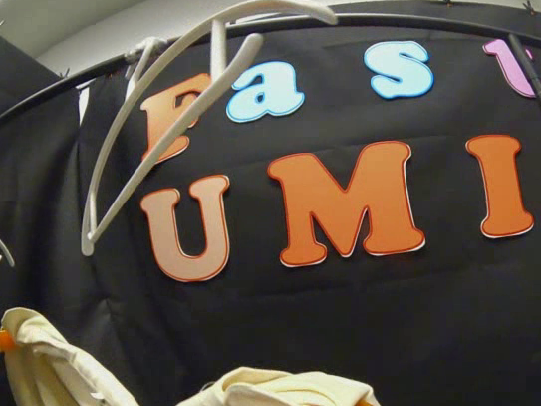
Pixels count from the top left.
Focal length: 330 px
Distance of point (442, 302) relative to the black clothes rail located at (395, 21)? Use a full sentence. A straight line from the black clothes rail located at (395, 21) to point (442, 302) would be 28.6 inches long.
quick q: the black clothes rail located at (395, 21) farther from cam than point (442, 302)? nope
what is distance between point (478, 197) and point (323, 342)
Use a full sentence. The straight-line distance between point (478, 197) and point (323, 342) is 24.2 inches.
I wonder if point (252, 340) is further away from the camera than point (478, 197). yep
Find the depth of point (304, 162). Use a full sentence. The estimated depth of point (304, 162) from the camera is 34.4 inches.
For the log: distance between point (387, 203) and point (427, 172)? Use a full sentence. As the crow flies, point (387, 203) to point (427, 172) is 6.0 inches.
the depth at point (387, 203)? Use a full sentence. The distance between the lens and point (387, 203) is 30.6 inches.
